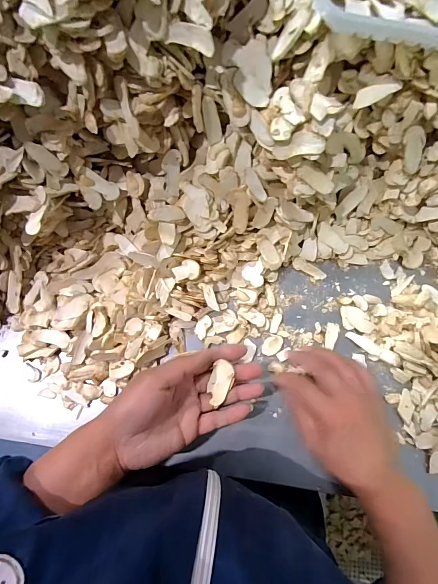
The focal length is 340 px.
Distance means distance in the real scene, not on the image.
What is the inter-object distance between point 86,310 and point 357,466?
1.083 ft

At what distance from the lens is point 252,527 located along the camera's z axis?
23.9cm

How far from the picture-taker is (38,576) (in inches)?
7.09

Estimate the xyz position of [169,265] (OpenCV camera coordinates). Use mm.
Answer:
(-59, -32, 399)

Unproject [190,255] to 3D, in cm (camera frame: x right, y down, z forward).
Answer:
(-3.4, -4.5, 40.6)

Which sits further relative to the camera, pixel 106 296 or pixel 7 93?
pixel 106 296

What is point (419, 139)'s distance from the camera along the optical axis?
362 millimetres

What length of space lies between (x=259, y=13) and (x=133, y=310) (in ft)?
1.048

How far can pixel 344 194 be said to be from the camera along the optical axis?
40.8cm

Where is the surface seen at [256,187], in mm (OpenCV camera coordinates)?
(43, -118, 379)

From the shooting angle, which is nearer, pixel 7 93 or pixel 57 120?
pixel 7 93

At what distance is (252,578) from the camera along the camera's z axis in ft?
0.670

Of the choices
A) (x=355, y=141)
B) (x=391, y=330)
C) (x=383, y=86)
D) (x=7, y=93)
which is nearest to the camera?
(x=7, y=93)

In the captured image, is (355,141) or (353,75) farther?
(355,141)

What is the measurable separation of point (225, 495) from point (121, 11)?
40.7 centimetres

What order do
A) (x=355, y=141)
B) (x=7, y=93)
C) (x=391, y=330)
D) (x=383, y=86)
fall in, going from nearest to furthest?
(x=7, y=93)
(x=383, y=86)
(x=355, y=141)
(x=391, y=330)

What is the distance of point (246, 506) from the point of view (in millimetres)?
258

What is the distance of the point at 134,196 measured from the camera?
1.315 feet

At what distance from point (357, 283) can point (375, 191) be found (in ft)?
0.371

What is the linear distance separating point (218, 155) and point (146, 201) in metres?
0.103

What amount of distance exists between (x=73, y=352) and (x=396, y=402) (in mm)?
381

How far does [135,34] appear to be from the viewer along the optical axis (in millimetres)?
293

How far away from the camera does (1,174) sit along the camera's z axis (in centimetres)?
33.7
